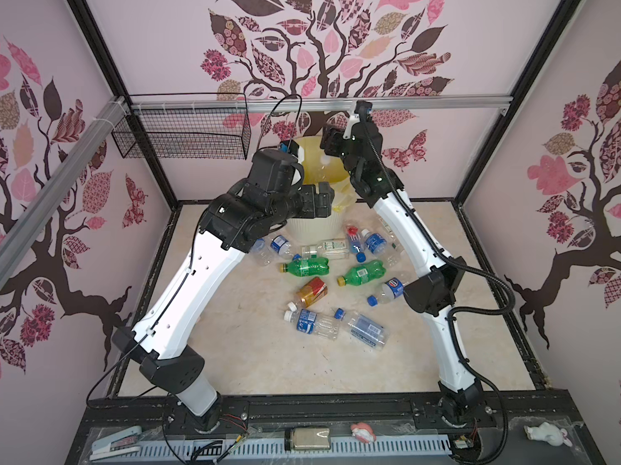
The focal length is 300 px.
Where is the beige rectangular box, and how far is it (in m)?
(303, 439), 0.690 m
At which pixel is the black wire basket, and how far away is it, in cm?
(184, 127), 96.2 cm
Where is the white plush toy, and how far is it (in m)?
(548, 433), 0.705 m
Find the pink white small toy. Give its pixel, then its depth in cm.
(362, 431), 68.4 cm
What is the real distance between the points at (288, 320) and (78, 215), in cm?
61.1
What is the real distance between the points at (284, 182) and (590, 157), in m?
0.755
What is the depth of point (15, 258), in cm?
54.9
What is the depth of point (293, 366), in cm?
83.2
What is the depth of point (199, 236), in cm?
43.2
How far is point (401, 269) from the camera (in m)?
1.034
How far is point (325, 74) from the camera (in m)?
0.897
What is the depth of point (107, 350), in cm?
85.1
